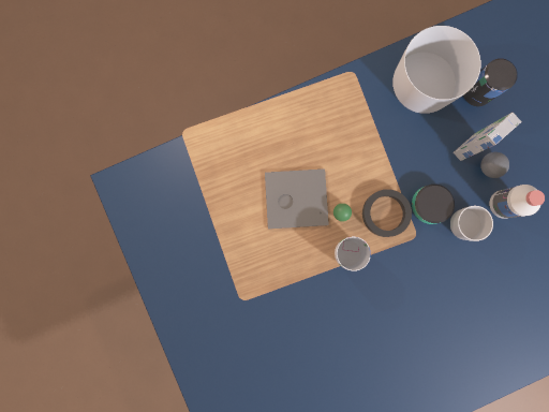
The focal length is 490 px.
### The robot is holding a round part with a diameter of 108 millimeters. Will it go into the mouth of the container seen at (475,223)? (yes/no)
no

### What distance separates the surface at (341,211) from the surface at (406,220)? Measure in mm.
145

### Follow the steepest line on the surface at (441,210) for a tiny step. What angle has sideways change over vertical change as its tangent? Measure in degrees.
90

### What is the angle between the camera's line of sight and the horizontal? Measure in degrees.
85

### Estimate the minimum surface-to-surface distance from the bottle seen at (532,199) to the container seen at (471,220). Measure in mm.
29

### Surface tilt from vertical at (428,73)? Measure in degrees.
90

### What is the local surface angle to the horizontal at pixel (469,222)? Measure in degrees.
0

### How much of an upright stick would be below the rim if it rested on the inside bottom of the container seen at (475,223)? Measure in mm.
51

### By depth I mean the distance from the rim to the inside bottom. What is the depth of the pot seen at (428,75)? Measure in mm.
115

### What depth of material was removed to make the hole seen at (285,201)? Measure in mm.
6

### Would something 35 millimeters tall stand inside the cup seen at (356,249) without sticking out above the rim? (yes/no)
yes

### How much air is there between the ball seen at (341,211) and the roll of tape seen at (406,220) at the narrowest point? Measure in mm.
26

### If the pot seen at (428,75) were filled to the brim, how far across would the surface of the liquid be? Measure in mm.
151

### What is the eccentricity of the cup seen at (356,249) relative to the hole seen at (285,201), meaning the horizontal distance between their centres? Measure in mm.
177

